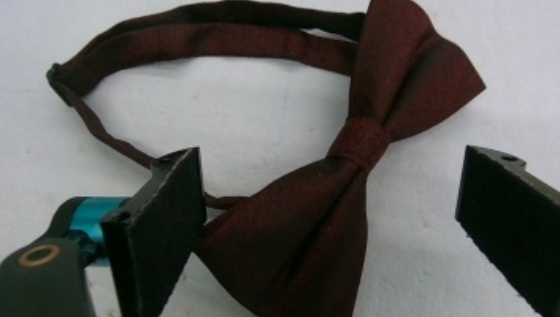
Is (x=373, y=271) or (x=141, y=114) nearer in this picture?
(x=373, y=271)

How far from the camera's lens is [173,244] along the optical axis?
0.079 m

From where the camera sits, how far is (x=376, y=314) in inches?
4.59

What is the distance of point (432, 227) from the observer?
0.124 m

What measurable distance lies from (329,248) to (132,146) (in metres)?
0.092

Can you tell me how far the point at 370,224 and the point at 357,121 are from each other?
0.138 feet

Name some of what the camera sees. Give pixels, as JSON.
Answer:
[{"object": "dark red bow tie", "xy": [411, 65]}]

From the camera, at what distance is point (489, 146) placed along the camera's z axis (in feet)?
0.436

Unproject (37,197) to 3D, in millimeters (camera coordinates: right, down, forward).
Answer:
(-95, 15, 139)

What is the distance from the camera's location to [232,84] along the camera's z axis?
0.149m

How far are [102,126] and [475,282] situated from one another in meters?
0.156

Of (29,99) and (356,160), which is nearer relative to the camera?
(356,160)

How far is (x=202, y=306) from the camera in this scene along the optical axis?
121mm

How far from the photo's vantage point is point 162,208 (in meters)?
0.074

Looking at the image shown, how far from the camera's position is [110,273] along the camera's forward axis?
0.114m

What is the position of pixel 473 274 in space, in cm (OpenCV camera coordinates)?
(6.8, 4.1, 11.8)

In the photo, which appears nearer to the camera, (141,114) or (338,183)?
(338,183)

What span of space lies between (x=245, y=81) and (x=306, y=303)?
94 millimetres
